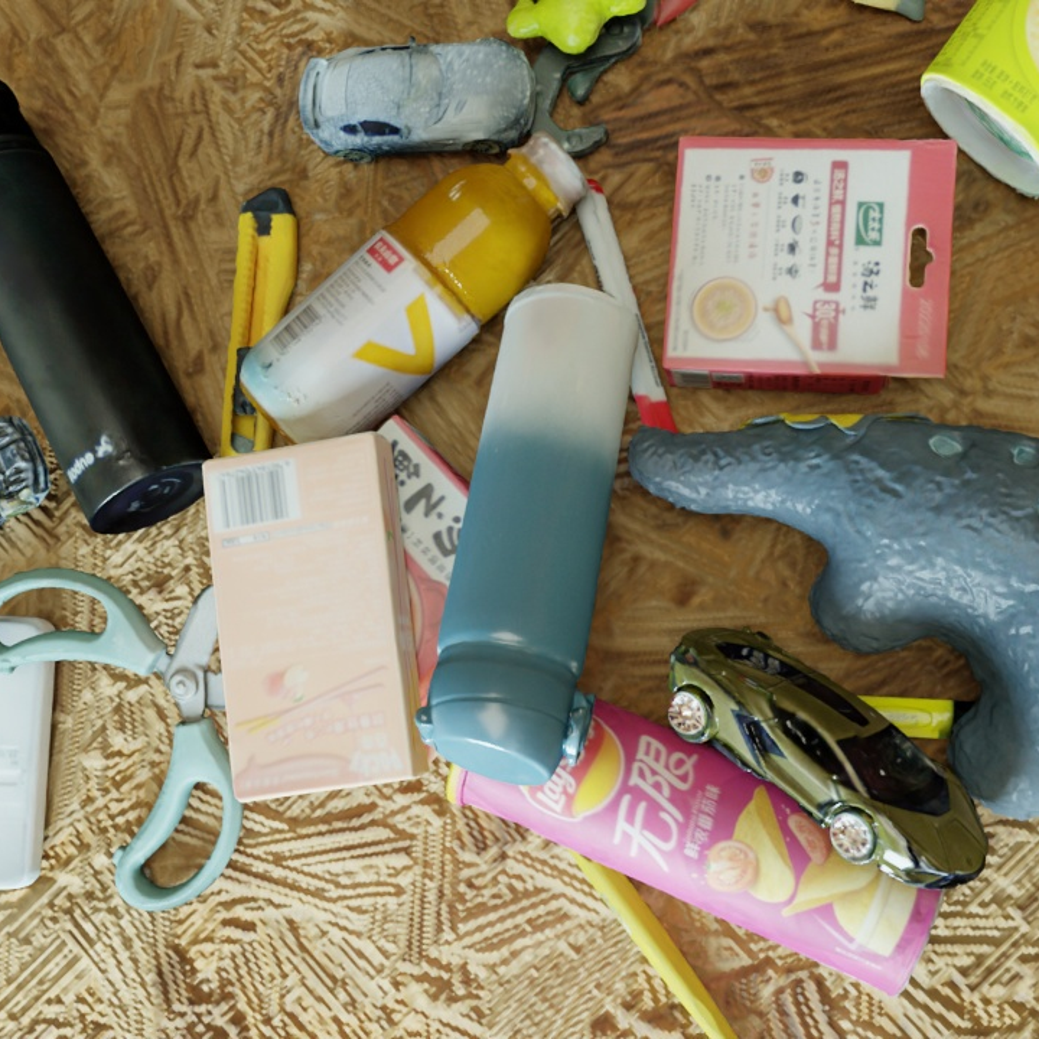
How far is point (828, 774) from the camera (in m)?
0.540
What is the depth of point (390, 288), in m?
0.604
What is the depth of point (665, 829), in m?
0.548
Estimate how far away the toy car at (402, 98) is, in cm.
66.4
